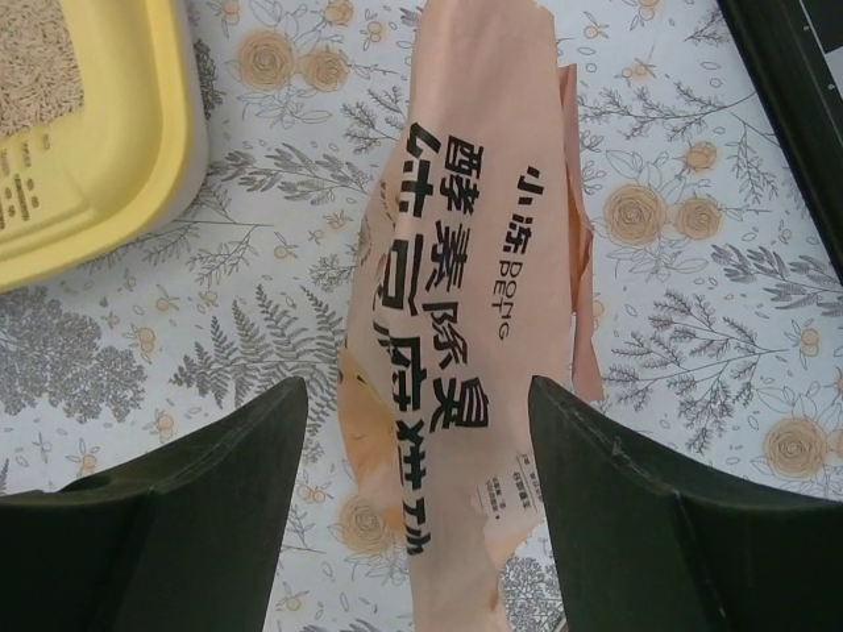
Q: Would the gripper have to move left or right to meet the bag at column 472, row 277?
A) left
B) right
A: B)
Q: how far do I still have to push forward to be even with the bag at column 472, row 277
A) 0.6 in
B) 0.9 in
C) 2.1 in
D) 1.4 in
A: C)
